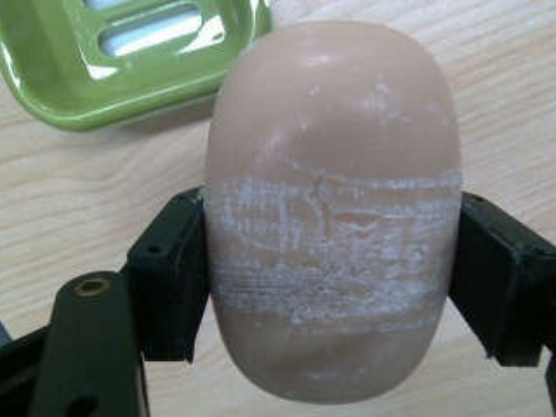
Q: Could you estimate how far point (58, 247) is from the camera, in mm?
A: 186
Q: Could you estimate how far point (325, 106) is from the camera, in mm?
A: 61
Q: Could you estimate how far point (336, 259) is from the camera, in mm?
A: 67
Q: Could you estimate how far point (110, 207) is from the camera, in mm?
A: 180
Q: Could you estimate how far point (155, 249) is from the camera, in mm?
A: 67
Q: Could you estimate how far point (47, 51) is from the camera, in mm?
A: 142
